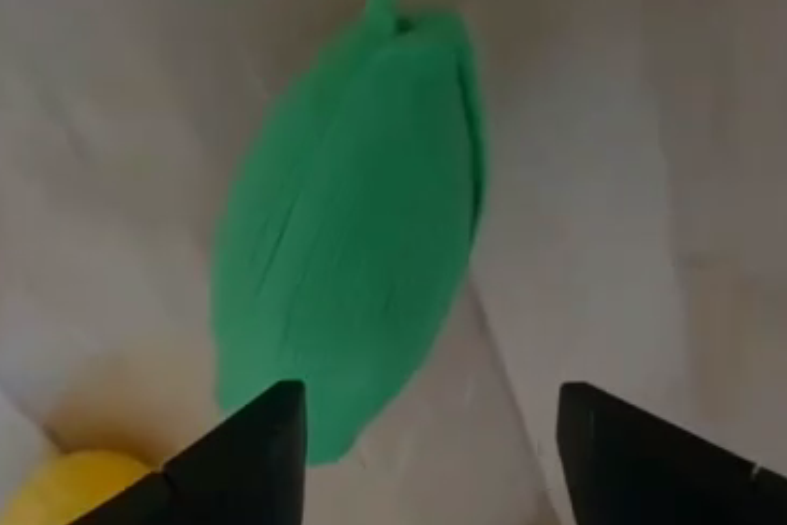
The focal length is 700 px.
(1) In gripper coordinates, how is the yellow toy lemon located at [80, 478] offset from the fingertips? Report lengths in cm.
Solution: left by 9.0 cm; down by 5.6 cm; forward by 6.5 cm
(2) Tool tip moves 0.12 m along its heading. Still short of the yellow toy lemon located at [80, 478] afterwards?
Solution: nope
